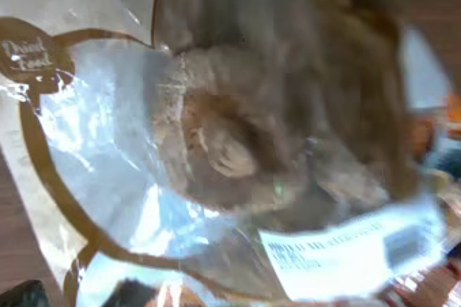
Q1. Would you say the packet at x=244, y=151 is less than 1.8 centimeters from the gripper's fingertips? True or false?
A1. False.

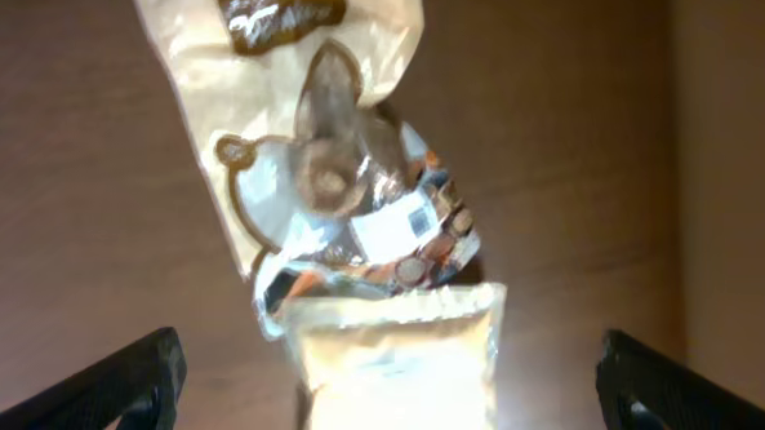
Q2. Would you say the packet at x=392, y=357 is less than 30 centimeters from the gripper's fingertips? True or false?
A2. True.

